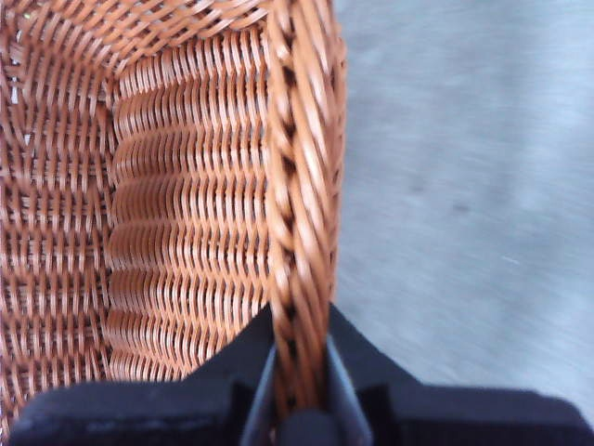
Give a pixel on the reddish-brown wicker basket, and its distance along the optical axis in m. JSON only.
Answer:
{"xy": [187, 186], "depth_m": 0.209}

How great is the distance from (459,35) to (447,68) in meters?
0.019

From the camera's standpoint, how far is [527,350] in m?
0.205

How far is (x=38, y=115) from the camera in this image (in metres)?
0.209

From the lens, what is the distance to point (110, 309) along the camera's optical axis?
0.779ft

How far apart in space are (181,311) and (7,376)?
0.298 ft

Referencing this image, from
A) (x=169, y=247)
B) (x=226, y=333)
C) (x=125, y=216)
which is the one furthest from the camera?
(x=125, y=216)

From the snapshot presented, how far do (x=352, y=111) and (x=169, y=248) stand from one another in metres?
0.130

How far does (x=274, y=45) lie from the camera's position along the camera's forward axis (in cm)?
9.6

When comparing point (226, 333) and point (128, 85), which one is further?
point (128, 85)

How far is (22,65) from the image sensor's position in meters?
0.198

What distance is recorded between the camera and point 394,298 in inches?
9.00

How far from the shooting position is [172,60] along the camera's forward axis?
0.210m

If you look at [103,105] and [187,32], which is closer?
[187,32]

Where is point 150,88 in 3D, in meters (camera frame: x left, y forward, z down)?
(0.080, 0.220, -0.070)

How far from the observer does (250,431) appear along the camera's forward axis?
74mm

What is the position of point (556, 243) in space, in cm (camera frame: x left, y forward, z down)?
(-12.3, 20.6, 1.1)

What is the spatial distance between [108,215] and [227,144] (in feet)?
0.307
